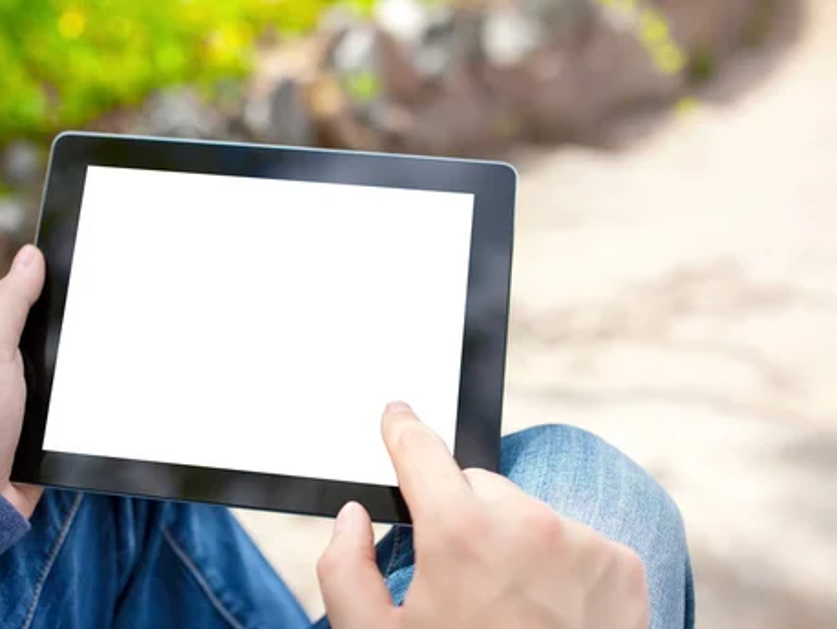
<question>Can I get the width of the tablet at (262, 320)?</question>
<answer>7.0 inches</answer>
